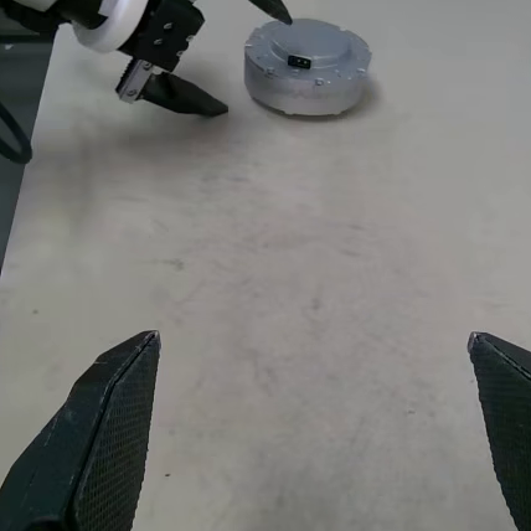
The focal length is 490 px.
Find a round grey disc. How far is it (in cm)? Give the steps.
Pixel: (308, 66)
Edges: (246, 66), (367, 66)
Size in pixels = 367 - 246 = 121 px
Physical size ≈ 8.4 cm
Depth = focal length × physical size / size in pixels = 490 × 8.4 / 121 = 34.0 cm
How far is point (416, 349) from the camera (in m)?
0.237
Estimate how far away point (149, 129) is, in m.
0.335
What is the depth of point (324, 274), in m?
0.262
